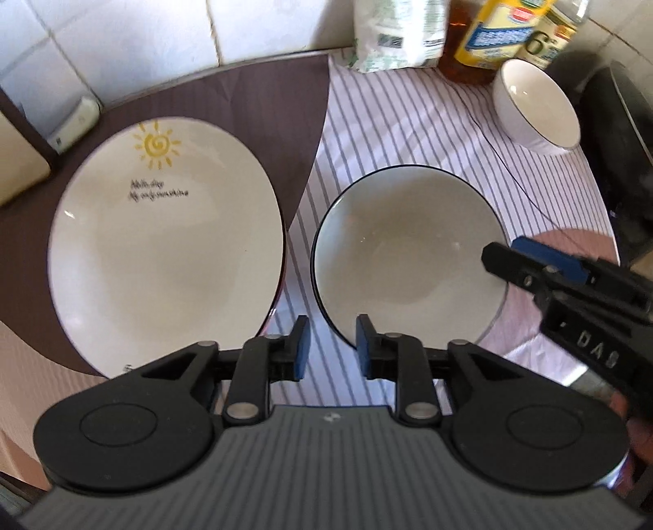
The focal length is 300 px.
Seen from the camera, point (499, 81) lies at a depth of 0.239 meters.
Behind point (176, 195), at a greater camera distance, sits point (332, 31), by 0.050 meters.
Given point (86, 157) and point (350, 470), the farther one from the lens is point (86, 157).
